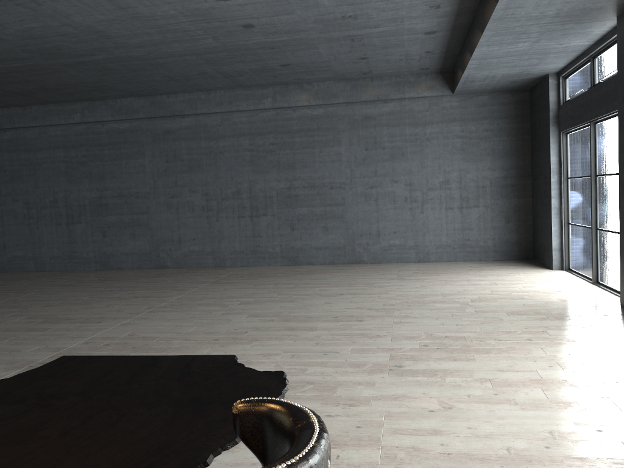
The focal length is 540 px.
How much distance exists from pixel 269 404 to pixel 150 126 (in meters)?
13.1

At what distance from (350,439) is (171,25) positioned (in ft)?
22.2

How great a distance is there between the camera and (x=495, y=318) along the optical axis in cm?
690

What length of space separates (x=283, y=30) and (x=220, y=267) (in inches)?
262

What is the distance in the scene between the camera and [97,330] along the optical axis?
7.25 m

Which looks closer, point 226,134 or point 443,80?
point 443,80

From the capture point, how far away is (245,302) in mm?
8750

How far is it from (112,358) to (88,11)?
637 cm

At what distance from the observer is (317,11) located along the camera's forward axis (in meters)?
7.85

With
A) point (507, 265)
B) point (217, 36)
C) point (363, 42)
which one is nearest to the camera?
point (217, 36)

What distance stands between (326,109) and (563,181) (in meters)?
5.45

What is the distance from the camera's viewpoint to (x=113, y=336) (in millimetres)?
6904

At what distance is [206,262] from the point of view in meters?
13.6

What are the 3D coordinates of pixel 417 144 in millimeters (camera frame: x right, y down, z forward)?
(2436, -1956, 12522)

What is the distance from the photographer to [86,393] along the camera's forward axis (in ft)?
7.01

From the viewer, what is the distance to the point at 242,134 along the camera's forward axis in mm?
13211

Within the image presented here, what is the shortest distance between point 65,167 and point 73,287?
4.20 meters

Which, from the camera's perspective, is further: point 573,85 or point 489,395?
point 573,85

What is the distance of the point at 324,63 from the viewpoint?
1089cm

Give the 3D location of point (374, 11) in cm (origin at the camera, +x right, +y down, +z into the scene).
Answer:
(92, -319, 797)

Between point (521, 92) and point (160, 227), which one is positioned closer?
point (521, 92)

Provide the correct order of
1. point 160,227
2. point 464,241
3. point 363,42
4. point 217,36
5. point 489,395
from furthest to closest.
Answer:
1. point 160,227
2. point 464,241
3. point 363,42
4. point 217,36
5. point 489,395

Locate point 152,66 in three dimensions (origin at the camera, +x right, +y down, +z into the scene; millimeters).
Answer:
(-3096, -3155, 10498)
